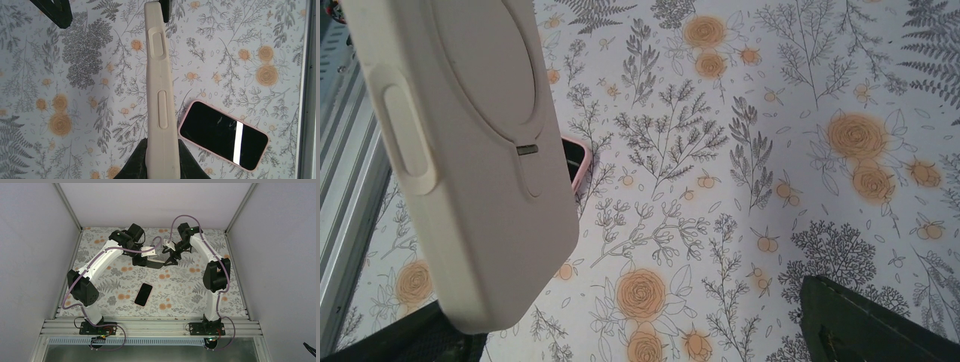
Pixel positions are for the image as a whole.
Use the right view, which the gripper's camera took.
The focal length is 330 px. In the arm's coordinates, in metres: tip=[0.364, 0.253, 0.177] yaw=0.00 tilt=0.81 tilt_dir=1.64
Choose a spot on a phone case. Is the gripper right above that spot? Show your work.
Phone case: pixel (471, 150)
Spot straight below the gripper: (666, 303)
Offset right in the picture: about -0.040 m
Offset up in the picture: about 0.033 m
Picture right, in the arm's axes = (cos(yaw), sin(yaw)) = (cos(0.00), sin(0.00)) = (1.000, 0.000)
Picture up, in the arm's axes = (-sin(yaw), cos(yaw)) = (0.000, 1.000)
Move = offset right * picture right + offset up * picture up = -0.040 * (1.000, 0.000) + 0.033 * (0.000, 1.000) = (-0.040, 0.033) m
Goal = tip + move = (0.364, 0.253) + (-0.040, 0.033) = (0.324, 0.286) m
Length of the move = sqrt((-0.040)^2 + 0.033^2) = 0.052 m
Lined up (within 0.02 m)? 0.052 >= 0.02, so no
